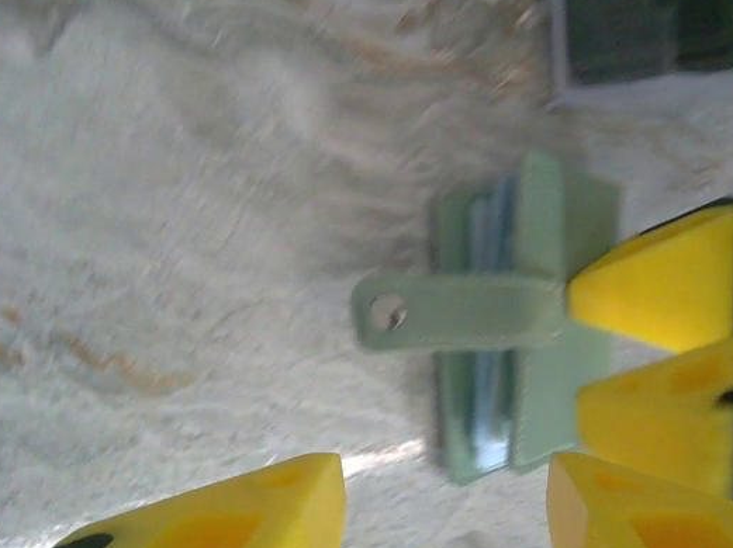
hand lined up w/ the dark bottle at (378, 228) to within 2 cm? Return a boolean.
The camera can't see the dark bottle from here.
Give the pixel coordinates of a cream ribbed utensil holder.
I can't spot any cream ribbed utensil holder.
Is the card holder at (536, 344) sitting left or right of the fingertips?
Right.
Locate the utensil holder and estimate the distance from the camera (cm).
I don't see the utensil holder anywhere in the frame.
